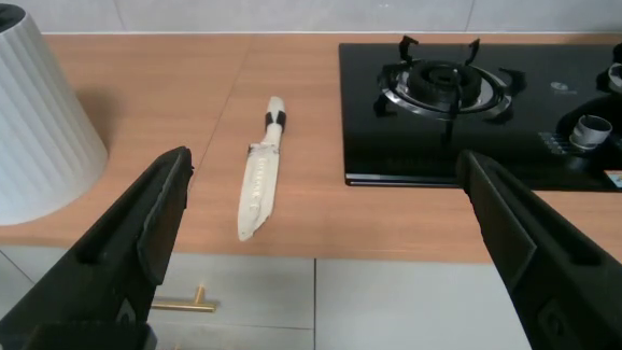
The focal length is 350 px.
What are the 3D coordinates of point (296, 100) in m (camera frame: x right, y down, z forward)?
(-0.025, -0.123, 0.575)

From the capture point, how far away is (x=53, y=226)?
0.390m

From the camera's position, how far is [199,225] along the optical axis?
39.3 centimetres

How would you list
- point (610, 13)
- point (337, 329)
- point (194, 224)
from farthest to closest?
point (610, 13) → point (337, 329) → point (194, 224)

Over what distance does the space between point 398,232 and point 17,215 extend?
1.370 ft

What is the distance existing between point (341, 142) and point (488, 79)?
30.5 cm

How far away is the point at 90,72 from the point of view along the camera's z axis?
2.192ft

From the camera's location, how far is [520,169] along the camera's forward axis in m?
0.456

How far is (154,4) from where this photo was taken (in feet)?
2.517

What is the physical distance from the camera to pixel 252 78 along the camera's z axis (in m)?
0.635

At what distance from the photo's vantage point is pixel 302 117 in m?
0.539

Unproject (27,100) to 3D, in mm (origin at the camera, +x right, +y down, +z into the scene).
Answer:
(-288, -75, 344)

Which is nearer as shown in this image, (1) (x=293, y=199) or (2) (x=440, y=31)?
(1) (x=293, y=199)

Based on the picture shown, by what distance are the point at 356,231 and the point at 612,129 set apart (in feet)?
1.398

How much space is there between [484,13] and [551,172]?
0.477 m

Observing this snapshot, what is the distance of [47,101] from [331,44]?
20.79 inches

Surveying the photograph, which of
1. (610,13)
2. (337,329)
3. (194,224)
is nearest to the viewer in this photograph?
(194,224)

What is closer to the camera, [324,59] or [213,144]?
[213,144]

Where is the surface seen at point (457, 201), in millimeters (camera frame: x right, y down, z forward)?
(170, 31, 415)

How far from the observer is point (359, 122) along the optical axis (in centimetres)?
52.4

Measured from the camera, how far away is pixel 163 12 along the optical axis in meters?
0.778

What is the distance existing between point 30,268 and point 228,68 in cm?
44.4

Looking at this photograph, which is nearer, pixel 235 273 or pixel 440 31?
pixel 235 273
